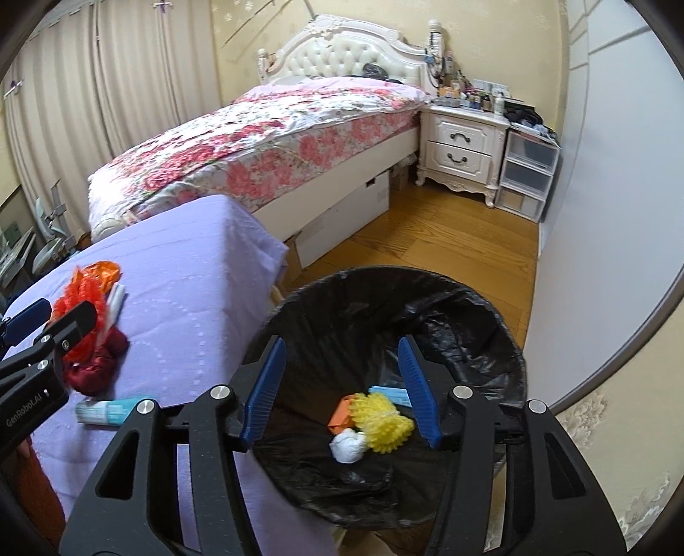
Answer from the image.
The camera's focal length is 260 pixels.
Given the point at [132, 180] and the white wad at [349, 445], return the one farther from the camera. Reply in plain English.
Seen from the camera, of the point at [132, 180] and the white wad at [349, 445] the further one is the point at [132, 180].
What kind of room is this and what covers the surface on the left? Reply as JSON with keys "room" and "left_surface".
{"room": "bedroom", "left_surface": "light purple cloth"}
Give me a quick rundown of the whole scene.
A gripper with blue fingertips is over a bin with a black liner that holds a few colorful items, including a spiky yellow one. To the left, a purple-covered table has some red, orange and teal items on it. Behind are a bed with floral bedding, a cluttered white nightstand and a wood floor.
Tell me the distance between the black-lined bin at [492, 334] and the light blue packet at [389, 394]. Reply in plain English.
Between the black-lined bin at [492, 334] and the light blue packet at [389, 394], the distance is 14.3 centimeters.
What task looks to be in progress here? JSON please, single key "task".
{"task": "clearing small items off the table into the trash bin"}
